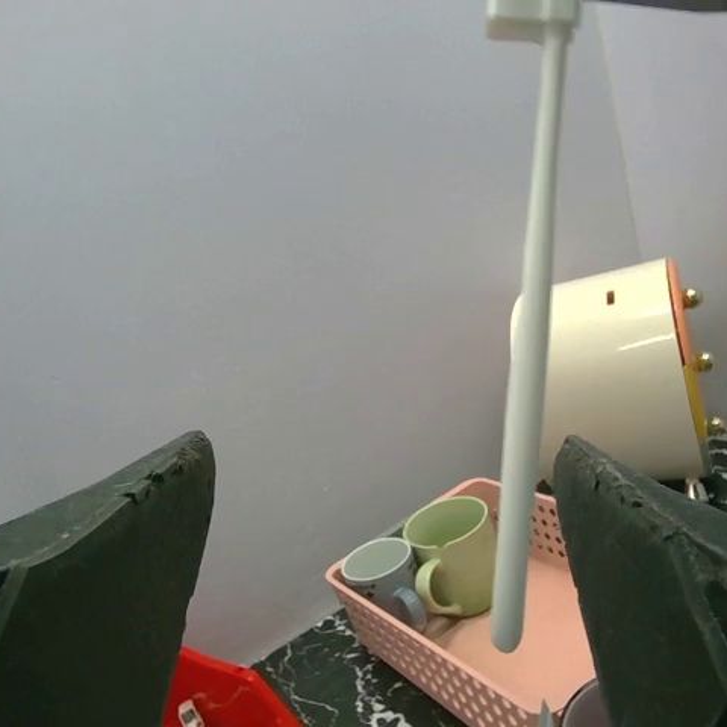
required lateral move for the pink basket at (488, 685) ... Right
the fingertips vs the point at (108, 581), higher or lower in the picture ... Higher
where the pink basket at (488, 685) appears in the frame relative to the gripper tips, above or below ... Below
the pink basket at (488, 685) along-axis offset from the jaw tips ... 1.3 in
